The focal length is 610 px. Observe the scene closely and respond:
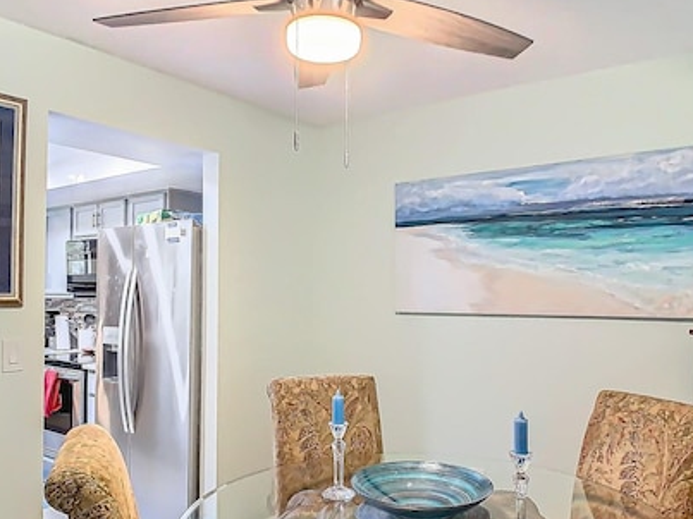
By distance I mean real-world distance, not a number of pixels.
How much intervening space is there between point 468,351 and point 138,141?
197cm

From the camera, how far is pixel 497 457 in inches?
119

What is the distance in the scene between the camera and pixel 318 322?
3820 millimetres

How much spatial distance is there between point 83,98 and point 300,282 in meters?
1.62

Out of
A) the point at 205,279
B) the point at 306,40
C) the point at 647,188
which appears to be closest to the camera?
the point at 306,40

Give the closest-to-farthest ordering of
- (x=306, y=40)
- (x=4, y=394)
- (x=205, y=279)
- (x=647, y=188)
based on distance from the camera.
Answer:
(x=306, y=40), (x=4, y=394), (x=647, y=188), (x=205, y=279)

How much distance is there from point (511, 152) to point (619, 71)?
59cm

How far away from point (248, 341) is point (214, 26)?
1.67 m

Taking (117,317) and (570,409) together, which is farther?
(117,317)

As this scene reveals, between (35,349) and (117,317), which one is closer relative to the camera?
(35,349)

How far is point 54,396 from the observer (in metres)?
4.28

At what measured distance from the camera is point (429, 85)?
312 centimetres

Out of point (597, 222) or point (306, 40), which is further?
point (597, 222)

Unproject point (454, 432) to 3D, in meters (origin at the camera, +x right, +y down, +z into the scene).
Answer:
(0.58, 0.92, 3.24)

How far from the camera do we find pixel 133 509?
146cm

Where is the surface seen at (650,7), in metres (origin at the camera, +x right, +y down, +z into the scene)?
(1.08, -0.89, 2.29)

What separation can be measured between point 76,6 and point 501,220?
2110mm

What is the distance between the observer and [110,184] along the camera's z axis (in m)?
4.72

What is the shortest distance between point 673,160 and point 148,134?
2357 mm

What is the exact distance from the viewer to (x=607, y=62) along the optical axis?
9.36 ft

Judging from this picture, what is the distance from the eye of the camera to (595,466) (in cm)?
232

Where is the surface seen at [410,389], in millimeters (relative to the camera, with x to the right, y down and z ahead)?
(355, 734, 3425)

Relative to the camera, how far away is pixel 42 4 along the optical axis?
224cm
